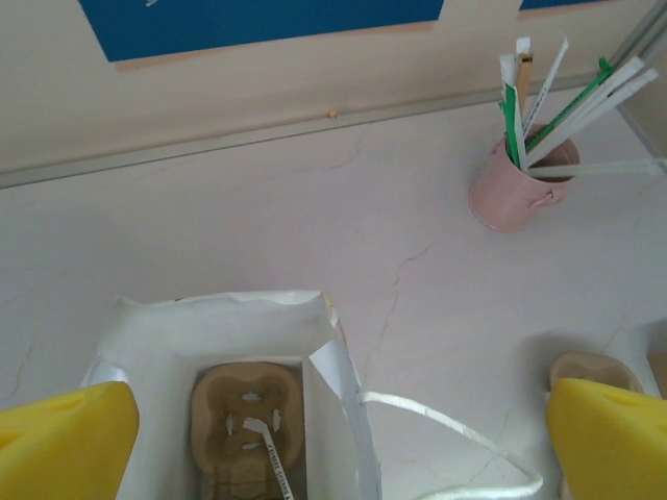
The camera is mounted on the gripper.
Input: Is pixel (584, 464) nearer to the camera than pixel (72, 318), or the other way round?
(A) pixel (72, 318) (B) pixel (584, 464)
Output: B
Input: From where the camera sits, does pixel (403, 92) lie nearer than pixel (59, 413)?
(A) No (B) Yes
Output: A
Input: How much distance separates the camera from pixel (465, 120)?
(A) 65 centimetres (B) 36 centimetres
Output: A
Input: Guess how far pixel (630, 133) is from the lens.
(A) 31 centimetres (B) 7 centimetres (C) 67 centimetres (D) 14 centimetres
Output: C
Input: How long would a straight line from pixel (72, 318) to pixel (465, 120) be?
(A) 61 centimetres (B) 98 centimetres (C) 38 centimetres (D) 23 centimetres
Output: A
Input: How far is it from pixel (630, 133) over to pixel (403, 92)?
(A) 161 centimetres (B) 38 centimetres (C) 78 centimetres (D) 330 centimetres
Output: B
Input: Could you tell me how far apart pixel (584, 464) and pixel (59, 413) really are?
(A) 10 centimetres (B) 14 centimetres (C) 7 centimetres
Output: A
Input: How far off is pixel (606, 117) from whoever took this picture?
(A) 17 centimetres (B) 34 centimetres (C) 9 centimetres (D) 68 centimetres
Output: D
